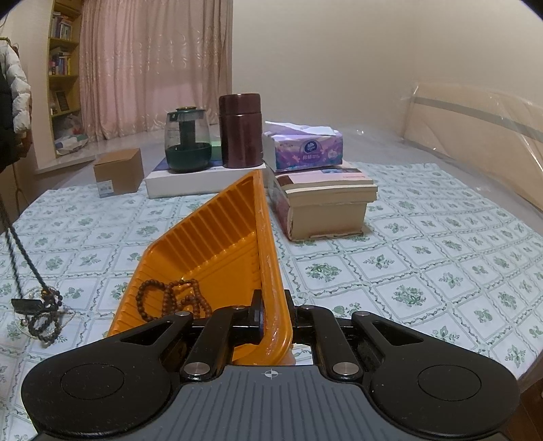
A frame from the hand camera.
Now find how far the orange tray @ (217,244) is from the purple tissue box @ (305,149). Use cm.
22.6 cm
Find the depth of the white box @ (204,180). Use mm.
601 mm
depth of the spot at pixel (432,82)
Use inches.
47.5 in
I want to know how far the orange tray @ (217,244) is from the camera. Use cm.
33.5 cm
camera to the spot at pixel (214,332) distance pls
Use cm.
7.5 cm
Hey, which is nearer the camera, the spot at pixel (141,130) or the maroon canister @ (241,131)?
The maroon canister @ (241,131)
